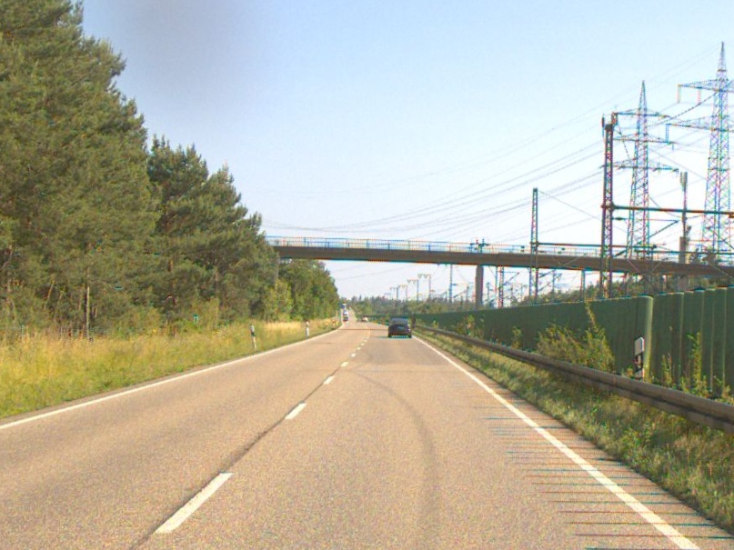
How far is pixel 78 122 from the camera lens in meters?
45.0

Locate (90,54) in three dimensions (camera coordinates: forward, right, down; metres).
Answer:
(49.08, -9.09, -6.94)

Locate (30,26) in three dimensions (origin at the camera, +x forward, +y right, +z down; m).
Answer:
(44.01, -9.89, -6.95)

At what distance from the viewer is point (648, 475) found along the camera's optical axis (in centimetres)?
1469

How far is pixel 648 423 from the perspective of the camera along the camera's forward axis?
63.8ft

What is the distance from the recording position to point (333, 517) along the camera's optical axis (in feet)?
37.2

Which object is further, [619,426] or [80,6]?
[80,6]

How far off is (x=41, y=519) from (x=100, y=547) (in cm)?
164

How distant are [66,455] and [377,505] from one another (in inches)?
219

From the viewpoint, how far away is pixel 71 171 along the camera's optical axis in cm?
4095

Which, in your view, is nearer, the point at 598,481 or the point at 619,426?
the point at 598,481

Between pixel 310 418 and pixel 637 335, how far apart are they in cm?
535

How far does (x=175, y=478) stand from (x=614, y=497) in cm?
414

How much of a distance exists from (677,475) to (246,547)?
5.39 meters

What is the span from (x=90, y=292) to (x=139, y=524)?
48.1m

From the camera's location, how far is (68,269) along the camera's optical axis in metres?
47.2

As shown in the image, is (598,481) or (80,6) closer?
(598,481)

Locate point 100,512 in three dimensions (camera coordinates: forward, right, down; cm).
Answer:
(1169, -210, 179)

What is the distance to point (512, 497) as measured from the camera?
1275cm

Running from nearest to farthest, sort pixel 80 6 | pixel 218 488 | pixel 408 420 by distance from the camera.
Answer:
pixel 218 488 → pixel 408 420 → pixel 80 6

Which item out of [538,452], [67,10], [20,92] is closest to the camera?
[538,452]

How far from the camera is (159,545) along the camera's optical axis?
9.87 metres

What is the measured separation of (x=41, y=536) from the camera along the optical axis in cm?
1028
